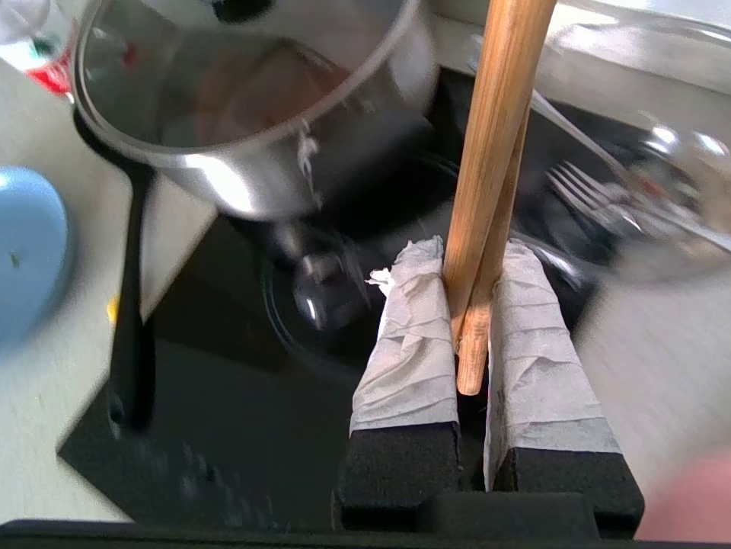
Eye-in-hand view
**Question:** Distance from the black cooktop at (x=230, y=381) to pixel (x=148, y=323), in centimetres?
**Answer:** roughly 9.3 centimetres

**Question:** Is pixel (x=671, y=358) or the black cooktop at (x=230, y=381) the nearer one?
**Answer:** pixel (x=671, y=358)

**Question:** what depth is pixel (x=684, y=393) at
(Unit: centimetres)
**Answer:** roughly 28.3 centimetres

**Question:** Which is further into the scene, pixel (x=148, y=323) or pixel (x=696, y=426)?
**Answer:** pixel (x=148, y=323)

